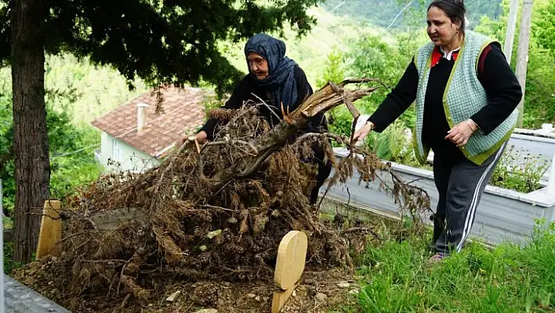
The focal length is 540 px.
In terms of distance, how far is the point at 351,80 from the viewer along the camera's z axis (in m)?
2.43

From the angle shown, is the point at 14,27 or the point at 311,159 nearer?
the point at 311,159

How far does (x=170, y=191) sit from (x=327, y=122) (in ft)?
3.85

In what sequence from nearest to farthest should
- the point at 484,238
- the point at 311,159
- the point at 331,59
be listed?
the point at 311,159 → the point at 484,238 → the point at 331,59

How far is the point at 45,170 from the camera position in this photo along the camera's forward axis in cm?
552

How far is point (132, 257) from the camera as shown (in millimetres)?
2797

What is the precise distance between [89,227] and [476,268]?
2120 millimetres

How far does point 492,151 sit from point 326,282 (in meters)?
1.18

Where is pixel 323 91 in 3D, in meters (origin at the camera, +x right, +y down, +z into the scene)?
(0.21, -0.30, 2.46)

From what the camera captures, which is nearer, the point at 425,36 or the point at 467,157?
the point at 467,157

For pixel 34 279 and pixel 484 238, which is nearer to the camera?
pixel 34 279

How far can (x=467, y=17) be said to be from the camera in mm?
3072

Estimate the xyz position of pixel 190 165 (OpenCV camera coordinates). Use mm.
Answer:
(-471, 51, 2941)

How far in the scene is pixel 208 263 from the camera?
2922 mm

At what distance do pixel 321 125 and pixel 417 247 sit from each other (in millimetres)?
966

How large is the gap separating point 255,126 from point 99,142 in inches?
1226

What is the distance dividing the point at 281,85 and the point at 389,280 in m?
1.36

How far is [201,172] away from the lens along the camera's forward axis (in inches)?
111

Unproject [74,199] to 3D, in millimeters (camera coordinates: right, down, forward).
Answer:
(-1550, 328, 4117)

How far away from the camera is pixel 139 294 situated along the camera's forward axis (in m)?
2.68

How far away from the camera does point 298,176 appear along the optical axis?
3.01 meters

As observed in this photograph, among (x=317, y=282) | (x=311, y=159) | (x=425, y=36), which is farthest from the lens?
(x=425, y=36)

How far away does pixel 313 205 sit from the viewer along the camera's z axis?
328cm
